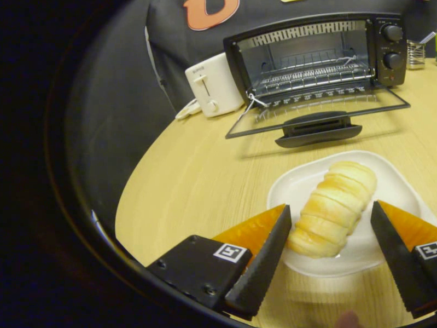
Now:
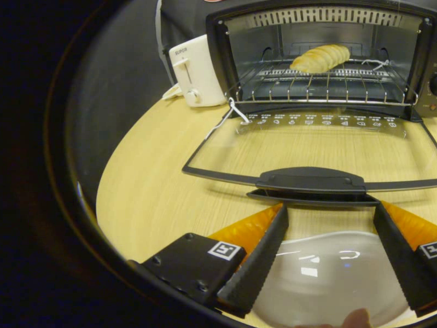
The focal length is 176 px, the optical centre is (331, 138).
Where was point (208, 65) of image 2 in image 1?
[226, 77]
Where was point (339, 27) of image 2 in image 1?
[315, 38]
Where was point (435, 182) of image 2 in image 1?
[394, 107]
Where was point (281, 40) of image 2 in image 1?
[272, 57]
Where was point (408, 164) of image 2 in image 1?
[382, 113]
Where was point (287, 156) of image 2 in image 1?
hidden
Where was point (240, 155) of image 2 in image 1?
[265, 130]
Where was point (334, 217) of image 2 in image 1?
[339, 147]
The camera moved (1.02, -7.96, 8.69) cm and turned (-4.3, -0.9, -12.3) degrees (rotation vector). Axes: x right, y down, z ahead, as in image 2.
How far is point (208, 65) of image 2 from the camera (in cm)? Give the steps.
In image 1: (226, 77)
Lens distortion: too large to triangulate
Estimated depth ≈ 20.3 cm
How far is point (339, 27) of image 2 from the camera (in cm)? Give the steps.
In image 1: (315, 38)
Lens distortion: too large to triangulate
Estimated depth ≈ 30.5 cm
